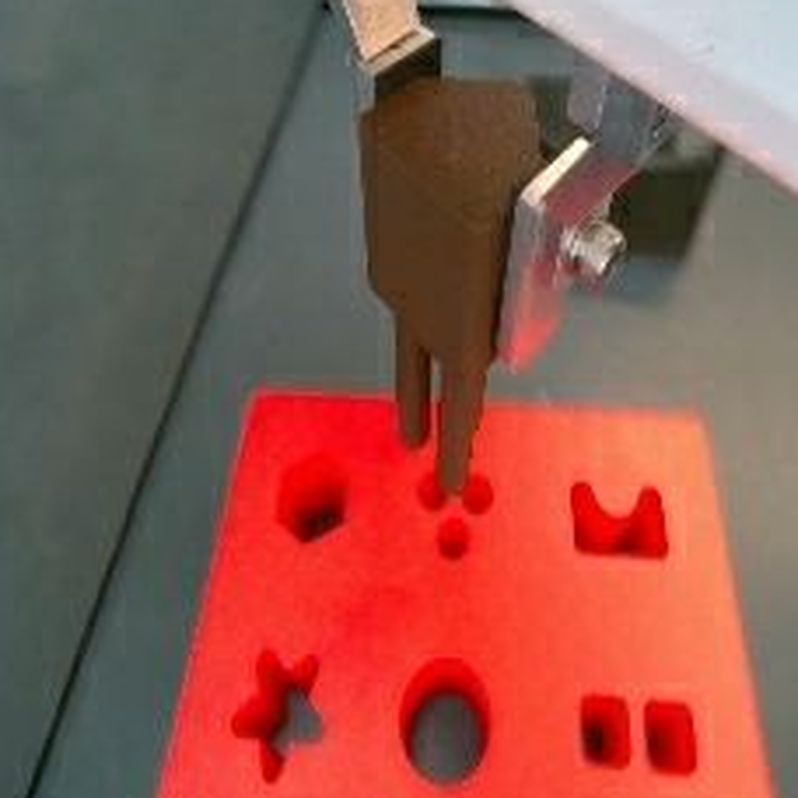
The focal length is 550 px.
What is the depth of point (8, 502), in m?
0.268
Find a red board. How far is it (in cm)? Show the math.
Location: (579, 593)
Opposite edges: (204, 607), (736, 607)
Apparent size = 736 - 204 = 532 px
Real size ≈ 22.9 cm
Depth = focal length * real size / apparent size = 550 * 22.9 / 532 = 23.7 cm
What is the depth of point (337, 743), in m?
0.214
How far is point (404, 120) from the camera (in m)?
0.125
